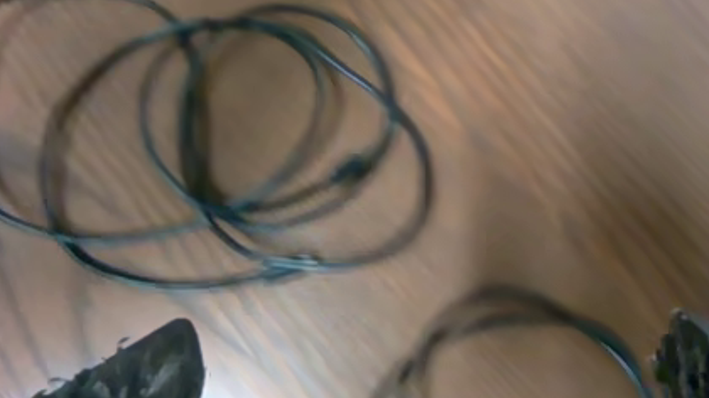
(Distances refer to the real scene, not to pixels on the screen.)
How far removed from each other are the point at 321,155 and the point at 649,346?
0.23m

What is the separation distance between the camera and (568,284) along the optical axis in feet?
1.06

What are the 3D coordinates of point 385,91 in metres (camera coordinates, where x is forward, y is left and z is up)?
(0.354, -0.021, 0.070)

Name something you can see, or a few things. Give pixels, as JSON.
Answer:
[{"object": "black cable", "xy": [608, 338]}]

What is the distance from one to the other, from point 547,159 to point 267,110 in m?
0.18

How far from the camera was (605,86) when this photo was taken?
1.178ft

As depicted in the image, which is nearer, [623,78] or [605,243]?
[605,243]

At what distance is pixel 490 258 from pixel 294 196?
124mm

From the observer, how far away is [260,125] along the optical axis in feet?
1.13

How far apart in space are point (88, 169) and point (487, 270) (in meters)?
0.24

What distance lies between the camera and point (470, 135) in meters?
0.35

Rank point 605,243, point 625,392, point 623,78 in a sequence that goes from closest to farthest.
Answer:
1. point 625,392
2. point 605,243
3. point 623,78

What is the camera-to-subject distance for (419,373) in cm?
31.1

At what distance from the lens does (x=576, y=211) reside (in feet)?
1.10

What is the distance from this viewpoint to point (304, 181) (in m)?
0.34

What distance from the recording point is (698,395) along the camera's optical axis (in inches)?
3.24

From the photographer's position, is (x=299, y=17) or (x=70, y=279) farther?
(x=299, y=17)

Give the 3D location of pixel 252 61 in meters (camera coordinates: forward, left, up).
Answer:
(0.356, 0.064, 0.088)
